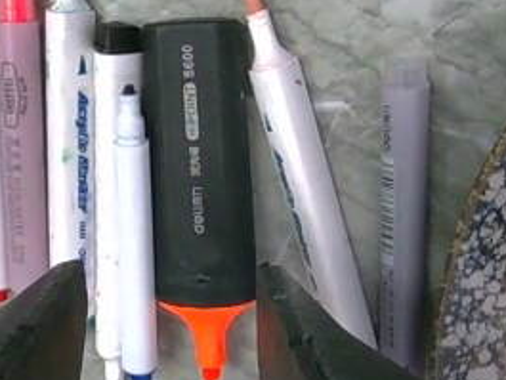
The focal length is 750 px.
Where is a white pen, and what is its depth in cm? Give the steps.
Location: (275, 73)
Edges: (276, 173), (324, 160)
Apparent span = √((324 - 276)² + (173 - 160)²) = 50 px
Real span ≈ 1.2 cm
Depth = focal length · real span / apparent span = 750 · 1.2 / 50 = 18.0 cm
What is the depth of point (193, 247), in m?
0.192
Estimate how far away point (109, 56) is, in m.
0.183
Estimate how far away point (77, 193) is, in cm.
19.8
